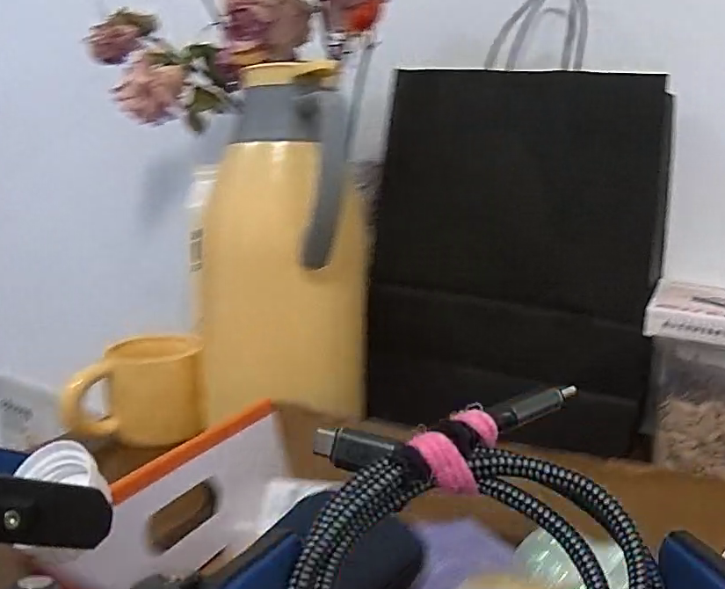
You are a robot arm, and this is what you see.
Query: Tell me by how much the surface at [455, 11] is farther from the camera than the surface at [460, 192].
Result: 8.6 cm
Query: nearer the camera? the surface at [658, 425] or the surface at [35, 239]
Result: the surface at [658, 425]
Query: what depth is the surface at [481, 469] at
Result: 14.7 cm
